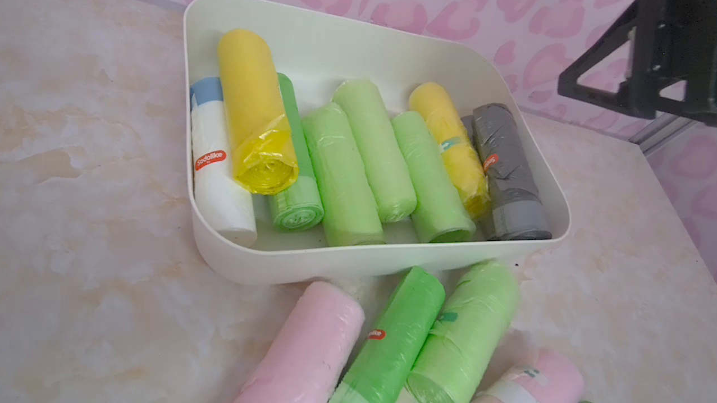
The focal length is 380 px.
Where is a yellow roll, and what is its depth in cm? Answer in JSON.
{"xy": [259, 131], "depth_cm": 27.1}
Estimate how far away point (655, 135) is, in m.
0.677
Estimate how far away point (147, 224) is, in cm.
30.1
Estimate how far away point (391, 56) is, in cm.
44.5
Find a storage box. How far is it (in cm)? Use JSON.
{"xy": [327, 49], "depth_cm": 41.7}
